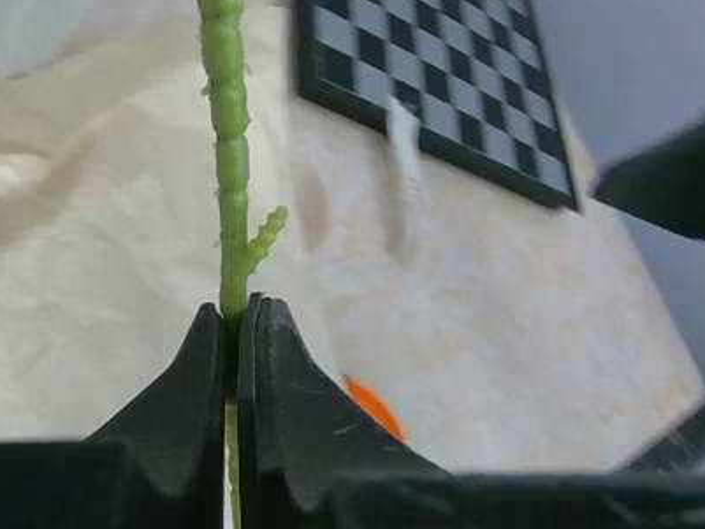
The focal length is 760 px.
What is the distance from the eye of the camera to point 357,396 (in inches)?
17.67

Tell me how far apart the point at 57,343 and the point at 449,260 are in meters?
0.338

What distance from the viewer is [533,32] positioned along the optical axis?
802mm

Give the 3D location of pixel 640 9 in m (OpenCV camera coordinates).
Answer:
(0.295, -0.265, 0.817)

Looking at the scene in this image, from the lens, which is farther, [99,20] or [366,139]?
[366,139]

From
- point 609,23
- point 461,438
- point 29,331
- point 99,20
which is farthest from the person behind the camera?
point 609,23

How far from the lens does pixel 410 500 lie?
1.33 inches

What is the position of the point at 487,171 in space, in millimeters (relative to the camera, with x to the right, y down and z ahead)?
(112, -80, 663)

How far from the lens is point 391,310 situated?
0.533m

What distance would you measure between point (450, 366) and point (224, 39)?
1.508 feet

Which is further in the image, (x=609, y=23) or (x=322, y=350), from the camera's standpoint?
(x=609, y=23)

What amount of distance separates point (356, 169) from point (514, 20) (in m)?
0.325

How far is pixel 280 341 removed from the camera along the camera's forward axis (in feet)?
0.393

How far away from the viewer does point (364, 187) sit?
1.850 ft

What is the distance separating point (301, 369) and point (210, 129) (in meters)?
0.337

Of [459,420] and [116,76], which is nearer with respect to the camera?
[116,76]

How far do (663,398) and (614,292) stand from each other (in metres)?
0.101

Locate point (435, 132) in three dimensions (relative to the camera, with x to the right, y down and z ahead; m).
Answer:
(0.063, -0.105, 0.614)

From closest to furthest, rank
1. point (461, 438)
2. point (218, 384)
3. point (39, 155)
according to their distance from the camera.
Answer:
1. point (218, 384)
2. point (39, 155)
3. point (461, 438)

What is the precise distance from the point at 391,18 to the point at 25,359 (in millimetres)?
436

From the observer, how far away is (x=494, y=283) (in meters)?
0.627

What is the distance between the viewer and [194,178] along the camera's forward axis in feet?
1.344

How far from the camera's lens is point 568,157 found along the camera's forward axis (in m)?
0.747
